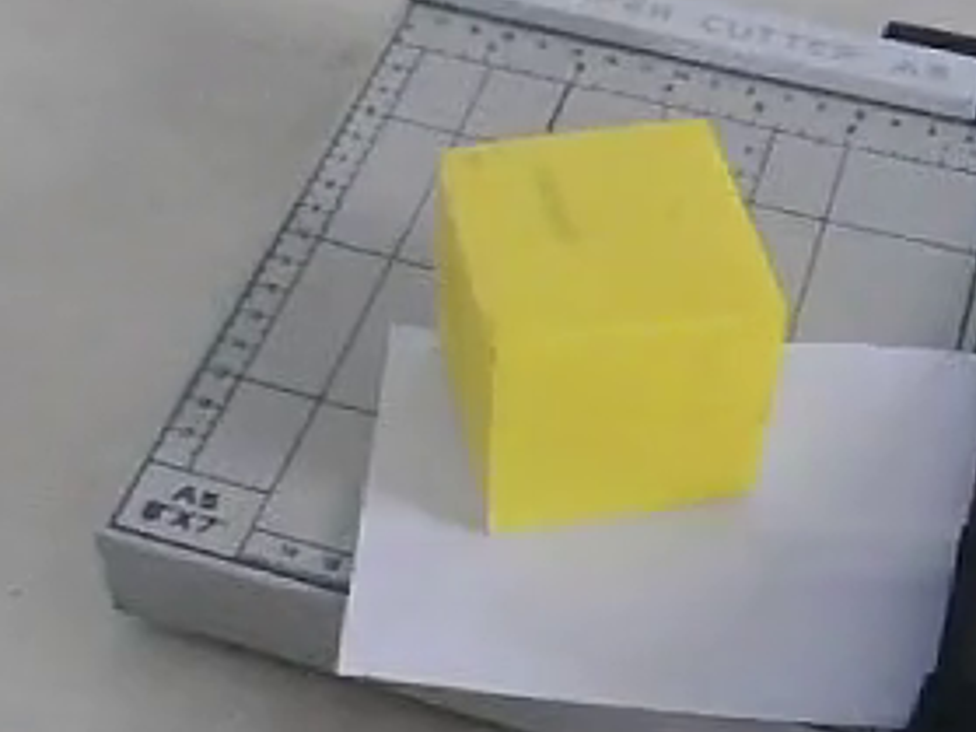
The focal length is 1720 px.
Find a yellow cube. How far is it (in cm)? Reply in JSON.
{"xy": [613, 313], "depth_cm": 33.9}
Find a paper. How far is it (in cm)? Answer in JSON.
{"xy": [785, 604], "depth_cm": 37.2}
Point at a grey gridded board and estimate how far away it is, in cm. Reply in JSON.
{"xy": [876, 201], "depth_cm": 45.1}
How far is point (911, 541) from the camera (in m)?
0.382
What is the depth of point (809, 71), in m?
0.473
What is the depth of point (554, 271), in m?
0.346
